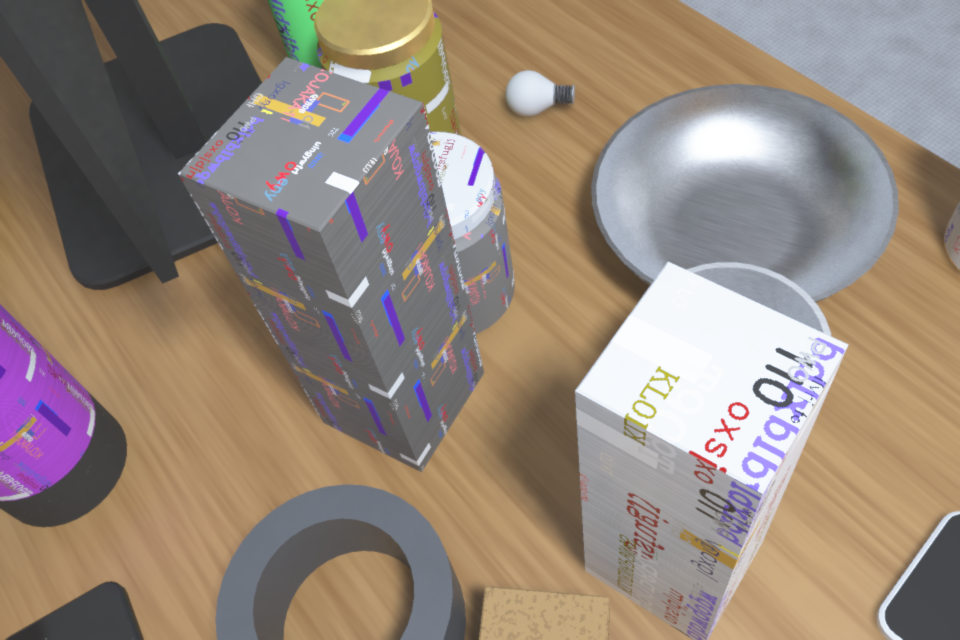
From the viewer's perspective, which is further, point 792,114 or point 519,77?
point 519,77

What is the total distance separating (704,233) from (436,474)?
22.3 cm

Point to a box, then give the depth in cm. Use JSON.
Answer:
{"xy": [693, 442], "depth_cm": 28.1}

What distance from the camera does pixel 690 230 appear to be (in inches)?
22.07

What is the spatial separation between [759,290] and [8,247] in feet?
1.65

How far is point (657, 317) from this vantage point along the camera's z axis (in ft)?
1.01

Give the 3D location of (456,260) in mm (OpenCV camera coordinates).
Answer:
(-11, -29, 431)

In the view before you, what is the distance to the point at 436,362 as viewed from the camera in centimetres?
45.7

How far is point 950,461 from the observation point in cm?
46.6

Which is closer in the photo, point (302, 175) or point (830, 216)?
point (302, 175)

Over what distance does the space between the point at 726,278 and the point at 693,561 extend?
0.494ft

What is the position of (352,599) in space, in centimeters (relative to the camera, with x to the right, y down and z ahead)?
(-6.6, 14.4, 46.3)

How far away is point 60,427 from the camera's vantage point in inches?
18.14

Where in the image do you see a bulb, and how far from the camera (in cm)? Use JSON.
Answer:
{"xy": [535, 93], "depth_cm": 61.2}

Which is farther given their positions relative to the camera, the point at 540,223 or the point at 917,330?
the point at 540,223

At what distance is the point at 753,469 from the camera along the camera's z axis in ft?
0.90

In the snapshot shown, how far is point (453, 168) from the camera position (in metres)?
0.47

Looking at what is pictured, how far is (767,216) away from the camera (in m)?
0.56

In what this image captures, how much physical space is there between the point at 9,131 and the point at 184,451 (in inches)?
13.32
